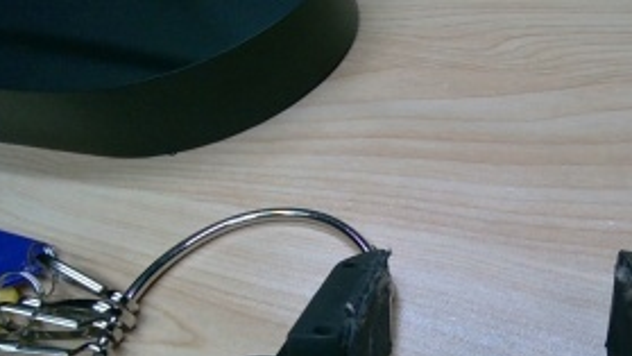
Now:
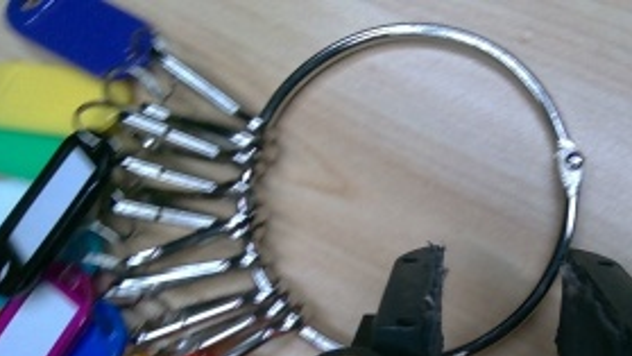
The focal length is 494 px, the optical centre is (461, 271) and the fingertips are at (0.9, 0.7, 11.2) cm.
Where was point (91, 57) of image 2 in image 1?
out of view
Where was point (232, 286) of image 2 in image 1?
out of view
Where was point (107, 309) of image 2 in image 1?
out of view
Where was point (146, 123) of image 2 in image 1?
[17, 311]
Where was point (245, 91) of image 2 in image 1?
[119, 280]
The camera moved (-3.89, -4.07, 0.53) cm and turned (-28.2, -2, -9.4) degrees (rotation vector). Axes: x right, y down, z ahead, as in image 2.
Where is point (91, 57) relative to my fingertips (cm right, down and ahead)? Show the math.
In image 1: out of view, so can't triangulate
Depth ≈ 13.3 cm
Right of the camera = (x − centre x) × depth / focal length = (91 − 461) × 13.3 / 494 = -10.0 cm
Down from the camera = (y − centre y) × depth / focal length = (57 − 271) × 13.3 / 494 = -5.8 cm
From the fingertips = (right, down, depth) − fingertips = (-10.0, -5.8, 13.3) − (0.9, 0.7, 11.2) = (-10.9, -6.5, 2.1) cm
Between the fingers? no
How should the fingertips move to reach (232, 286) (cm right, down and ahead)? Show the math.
In image 1: out of view, so can't triangulate
Depth ≈ 12.8 cm
Right of the camera = (x − centre x) × depth / focal length = (232 − 461) × 12.8 / 494 = -5.9 cm
Down from the camera = (y − centre y) × depth / focal length = (286 − 271) × 12.8 / 494 = 0.4 cm
From the fingertips = (right, down, depth) − fingertips = (-5.9, 0.4, 12.8) − (0.9, 0.7, 11.2) = (-6.8, -0.3, 1.6) cm
Between the fingers? no
